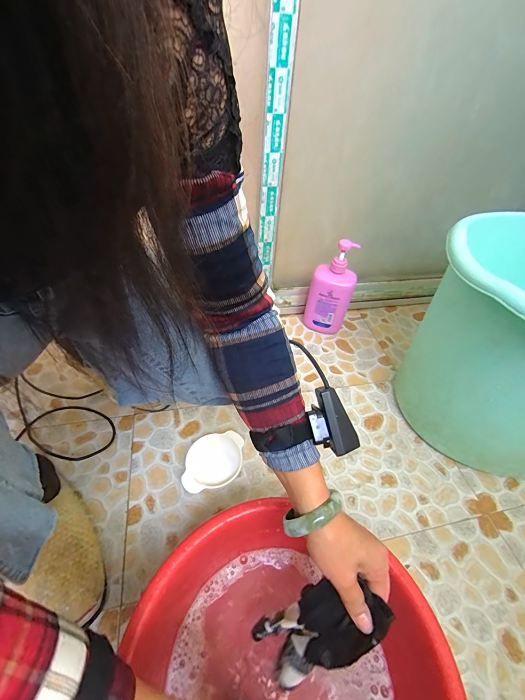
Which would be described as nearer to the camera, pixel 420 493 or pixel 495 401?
pixel 495 401

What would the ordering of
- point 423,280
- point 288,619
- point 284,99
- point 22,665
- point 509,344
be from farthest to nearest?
point 423,280 > point 284,99 > point 509,344 > point 288,619 > point 22,665

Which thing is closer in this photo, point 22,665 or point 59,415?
point 22,665

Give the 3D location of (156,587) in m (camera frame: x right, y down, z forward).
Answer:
(-0.116, 0.261, 0.340)

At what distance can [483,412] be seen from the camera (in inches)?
19.31

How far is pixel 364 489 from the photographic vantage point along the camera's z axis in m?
0.56

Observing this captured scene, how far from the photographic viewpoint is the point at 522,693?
39.4 centimetres

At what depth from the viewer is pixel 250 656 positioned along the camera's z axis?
0.39m

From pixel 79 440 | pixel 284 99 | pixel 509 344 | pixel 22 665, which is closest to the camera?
pixel 22 665

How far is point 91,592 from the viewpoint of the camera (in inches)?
15.79

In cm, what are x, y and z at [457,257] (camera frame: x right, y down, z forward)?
(27.5, -13.0, 43.7)

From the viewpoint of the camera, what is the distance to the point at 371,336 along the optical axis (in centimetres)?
84.8

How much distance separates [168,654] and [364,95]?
91.5 cm

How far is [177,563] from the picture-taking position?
0.36m

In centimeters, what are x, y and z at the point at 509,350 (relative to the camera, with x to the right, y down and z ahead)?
(31.6, 0.1, 39.6)

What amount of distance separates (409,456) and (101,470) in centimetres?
57.5

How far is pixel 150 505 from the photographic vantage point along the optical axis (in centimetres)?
51.2

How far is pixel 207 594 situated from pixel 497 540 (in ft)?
1.57

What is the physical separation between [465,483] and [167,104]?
716 millimetres

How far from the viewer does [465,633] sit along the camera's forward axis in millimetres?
433

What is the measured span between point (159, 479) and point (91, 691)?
33.0 cm

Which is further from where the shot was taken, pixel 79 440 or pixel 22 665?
pixel 79 440

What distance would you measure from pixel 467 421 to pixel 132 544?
573 mm
